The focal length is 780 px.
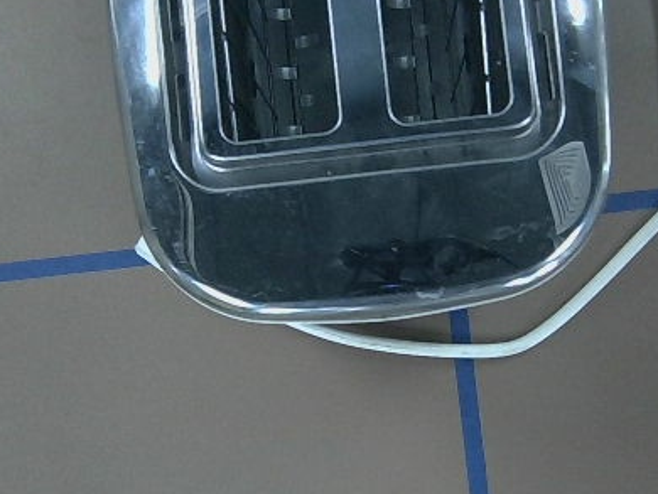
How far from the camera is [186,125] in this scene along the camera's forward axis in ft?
0.805

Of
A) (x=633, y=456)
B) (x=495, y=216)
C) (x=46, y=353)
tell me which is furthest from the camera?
(x=46, y=353)

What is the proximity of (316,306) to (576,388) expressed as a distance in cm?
22.0

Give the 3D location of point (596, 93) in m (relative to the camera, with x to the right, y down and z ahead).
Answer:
(0.081, -0.046, 0.237)

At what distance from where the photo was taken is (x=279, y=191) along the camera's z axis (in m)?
0.240

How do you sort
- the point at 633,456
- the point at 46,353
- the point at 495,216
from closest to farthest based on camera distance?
1. the point at 495,216
2. the point at 633,456
3. the point at 46,353

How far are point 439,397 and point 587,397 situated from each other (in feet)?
0.255

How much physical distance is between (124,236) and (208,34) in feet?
0.664

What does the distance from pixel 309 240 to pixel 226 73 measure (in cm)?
7.2

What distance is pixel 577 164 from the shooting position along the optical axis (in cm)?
23.5

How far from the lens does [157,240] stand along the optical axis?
0.802 ft

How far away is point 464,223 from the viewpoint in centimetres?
23.4

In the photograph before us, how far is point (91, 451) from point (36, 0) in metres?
0.250

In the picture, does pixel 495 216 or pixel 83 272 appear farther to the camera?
pixel 83 272

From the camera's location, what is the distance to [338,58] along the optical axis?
0.800 feet

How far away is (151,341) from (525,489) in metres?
0.215

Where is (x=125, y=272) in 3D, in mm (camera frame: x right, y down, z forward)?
(-110, 14, 429)

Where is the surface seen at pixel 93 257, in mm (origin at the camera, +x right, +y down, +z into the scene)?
(-128, 6, 431)

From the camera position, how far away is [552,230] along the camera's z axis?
23.3 cm

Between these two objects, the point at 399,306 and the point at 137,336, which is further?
the point at 137,336

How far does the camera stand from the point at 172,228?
0.799 feet

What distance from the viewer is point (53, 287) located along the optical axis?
0.431 meters

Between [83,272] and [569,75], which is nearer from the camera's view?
[569,75]
